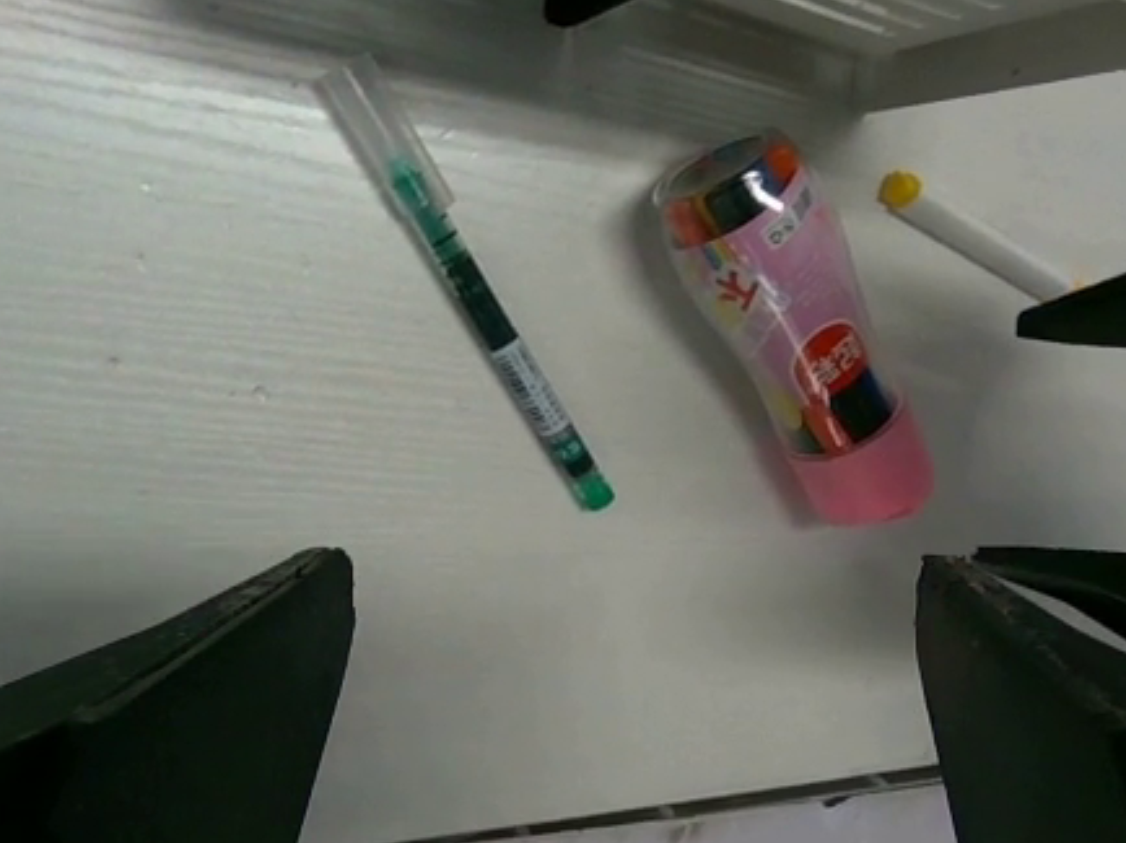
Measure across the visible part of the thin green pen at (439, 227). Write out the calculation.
True span: about 14.0 cm
Endpoints: (340, 68), (610, 502)
Span in pixels = sqrt((610 - 340)^2 + (502 - 68)^2) = 511 px
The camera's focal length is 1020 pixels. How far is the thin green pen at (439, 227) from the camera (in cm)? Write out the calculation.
Depth = focal length * true span / span in pixels = 1020 * 14.0 / 511 = 27.9 cm
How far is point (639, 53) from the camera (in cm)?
29.6
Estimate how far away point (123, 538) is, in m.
0.254
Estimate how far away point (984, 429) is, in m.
0.390
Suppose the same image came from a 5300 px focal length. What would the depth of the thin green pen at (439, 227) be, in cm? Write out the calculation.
Depth = focal length * true span / span in pixels = 5300 * 14.0 / 511 = 145.2 cm
